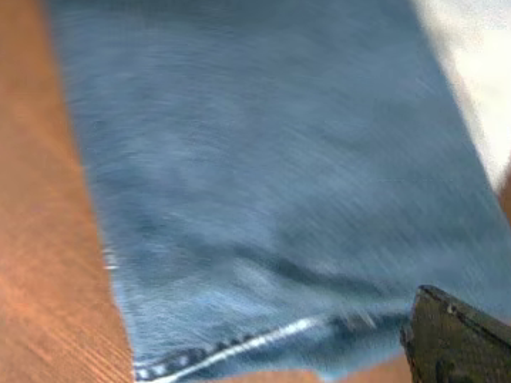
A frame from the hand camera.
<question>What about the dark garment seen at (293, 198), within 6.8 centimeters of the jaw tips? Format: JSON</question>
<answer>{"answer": false}</answer>
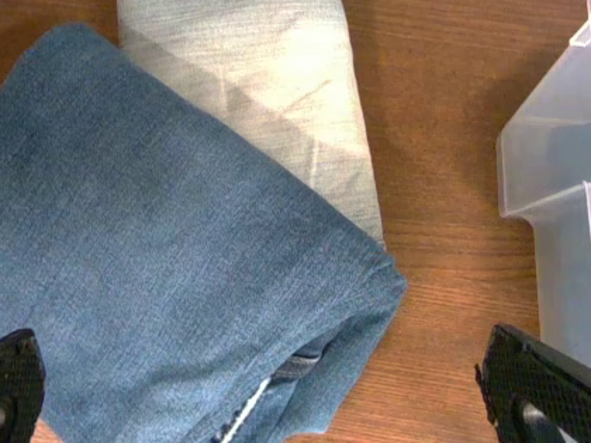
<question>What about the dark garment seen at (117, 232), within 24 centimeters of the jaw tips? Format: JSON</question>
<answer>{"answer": true}</answer>
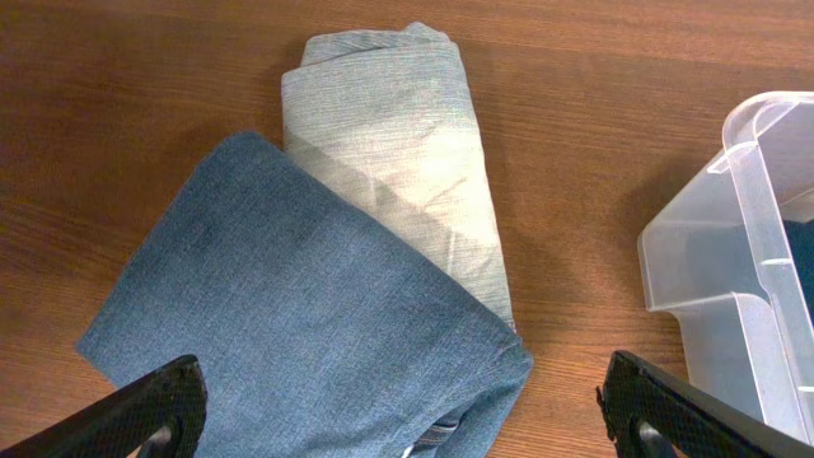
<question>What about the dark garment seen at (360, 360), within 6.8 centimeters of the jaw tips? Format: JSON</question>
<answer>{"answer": false}</answer>
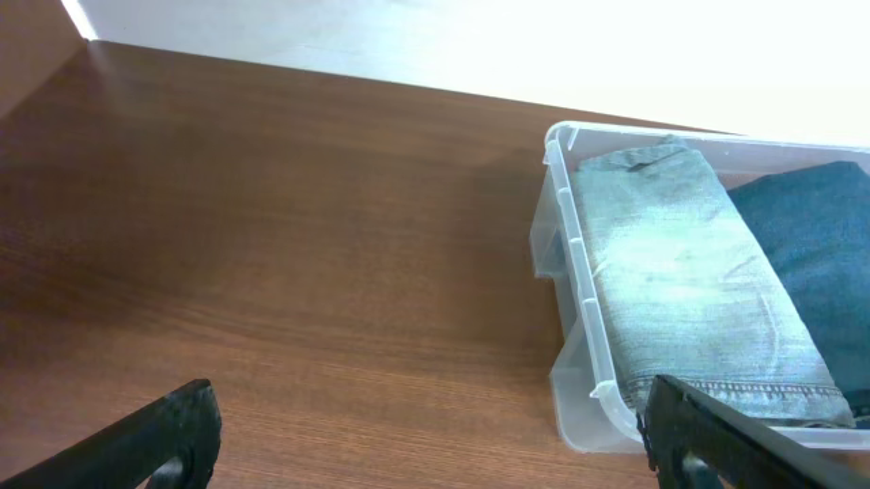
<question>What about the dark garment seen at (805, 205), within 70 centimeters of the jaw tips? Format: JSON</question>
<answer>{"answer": true}</answer>
